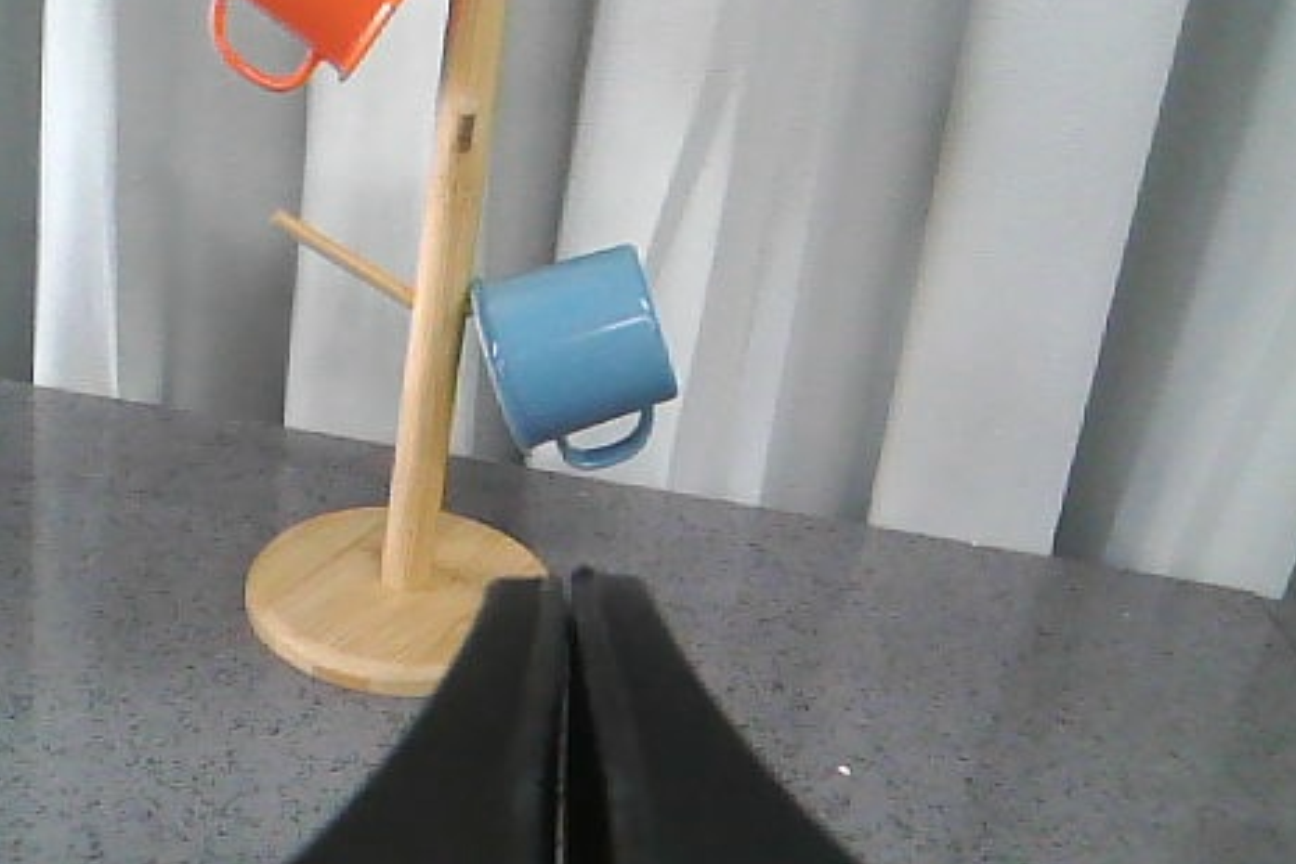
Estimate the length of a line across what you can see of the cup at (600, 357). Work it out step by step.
Physical size ~ 6.6 cm
Endpoints: (498, 387), (661, 340)
Apparent size = sqrt((661 - 498)**2 + (387 - 340)**2) = 170 px
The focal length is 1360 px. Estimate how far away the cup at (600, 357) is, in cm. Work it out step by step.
Depth = focal length * physical size / apparent size = 1360 * 6.6 / 170 = 52.8 cm
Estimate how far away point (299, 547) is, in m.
0.593
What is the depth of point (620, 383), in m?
0.528
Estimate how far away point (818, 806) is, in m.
0.501
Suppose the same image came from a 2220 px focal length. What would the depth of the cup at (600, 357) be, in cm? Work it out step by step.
Depth = focal length * physical size / apparent size = 2220 * 6.6 / 170 = 86.2 cm
